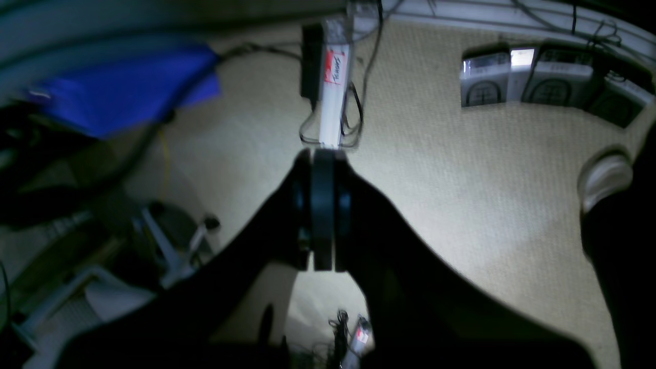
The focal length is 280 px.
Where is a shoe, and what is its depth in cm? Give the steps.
Location: (607, 173)
Edges: (591, 159), (612, 194)
Size in pixels = √((612 - 591)² + (194 - 159)²) = 41 px
Actual size ≈ 8.8 cm
Distance = focal length × actual size / size in pixels = 280 × 8.8 / 41 = 60.1 cm
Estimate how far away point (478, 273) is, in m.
0.919
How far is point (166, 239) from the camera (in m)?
1.637
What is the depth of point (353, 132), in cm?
86.1
